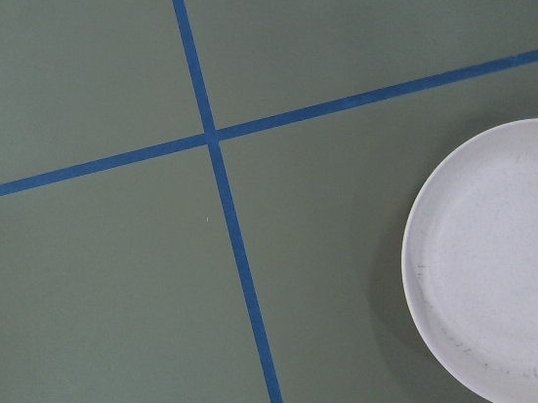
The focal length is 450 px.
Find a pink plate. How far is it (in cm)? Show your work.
Pixel: (491, 272)
Opposite edges: (470, 139), (470, 389)
Span in the image = 389 − 139 = 250 px
True span ≈ 19.7 cm
Depth = focal length × true span / span in the image = 450 × 19.7 / 250 = 35.5 cm
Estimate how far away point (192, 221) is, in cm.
38.9
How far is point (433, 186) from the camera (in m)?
0.368
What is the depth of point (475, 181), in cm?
37.9
